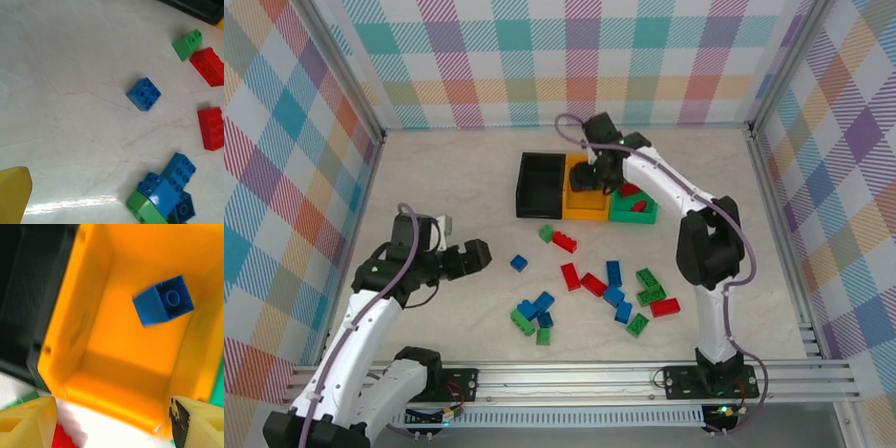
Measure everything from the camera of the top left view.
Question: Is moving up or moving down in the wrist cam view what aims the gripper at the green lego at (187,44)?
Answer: Move up in the image.

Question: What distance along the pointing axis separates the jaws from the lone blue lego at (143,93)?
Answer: 16.2 centimetres or so.

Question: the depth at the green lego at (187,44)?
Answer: It's 27.8 centimetres away.

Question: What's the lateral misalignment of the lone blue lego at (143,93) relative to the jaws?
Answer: 2.0 centimetres right or so.

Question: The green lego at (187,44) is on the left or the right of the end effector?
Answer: The green lego at (187,44)? right.

